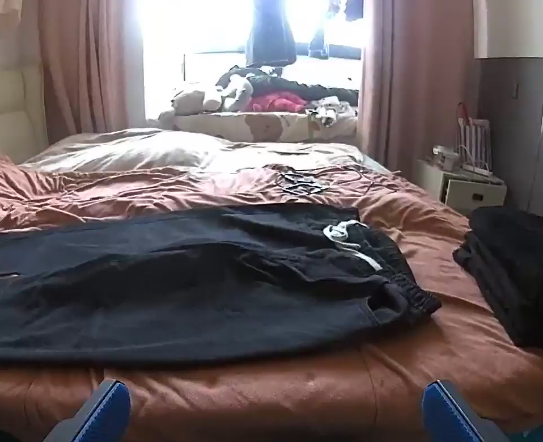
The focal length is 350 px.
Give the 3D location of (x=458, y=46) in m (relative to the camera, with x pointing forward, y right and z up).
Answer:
(1.751, 1.101, 1.109)

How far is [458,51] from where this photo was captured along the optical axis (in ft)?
5.770

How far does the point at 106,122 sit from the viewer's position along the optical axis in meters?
1.800

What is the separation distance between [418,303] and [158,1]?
2247 millimetres

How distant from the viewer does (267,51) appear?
2176 millimetres

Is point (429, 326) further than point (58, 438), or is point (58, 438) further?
point (429, 326)

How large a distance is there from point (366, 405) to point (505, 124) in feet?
6.413

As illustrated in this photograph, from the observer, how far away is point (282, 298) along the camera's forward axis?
1.403ft

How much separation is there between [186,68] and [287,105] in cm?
79.8

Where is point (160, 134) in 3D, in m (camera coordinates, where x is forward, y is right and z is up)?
(1.546, -0.501, 0.407)

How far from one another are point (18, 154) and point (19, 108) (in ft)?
0.973

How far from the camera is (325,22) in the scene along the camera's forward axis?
2.205m

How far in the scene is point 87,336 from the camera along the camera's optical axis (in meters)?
0.347

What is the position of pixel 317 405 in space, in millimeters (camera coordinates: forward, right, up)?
(296, 44, -170)

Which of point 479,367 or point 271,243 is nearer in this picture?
point 479,367

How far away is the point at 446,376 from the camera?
0.324m

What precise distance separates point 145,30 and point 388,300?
2043 mm

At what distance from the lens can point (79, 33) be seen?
62.52 inches

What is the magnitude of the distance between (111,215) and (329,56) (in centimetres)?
218.4

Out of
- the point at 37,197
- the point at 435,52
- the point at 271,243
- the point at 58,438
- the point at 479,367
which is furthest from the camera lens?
the point at 435,52

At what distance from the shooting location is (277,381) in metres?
0.318

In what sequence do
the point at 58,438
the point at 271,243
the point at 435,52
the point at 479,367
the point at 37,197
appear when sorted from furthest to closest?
the point at 435,52 → the point at 37,197 → the point at 271,243 → the point at 479,367 → the point at 58,438

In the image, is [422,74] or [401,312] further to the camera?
[422,74]
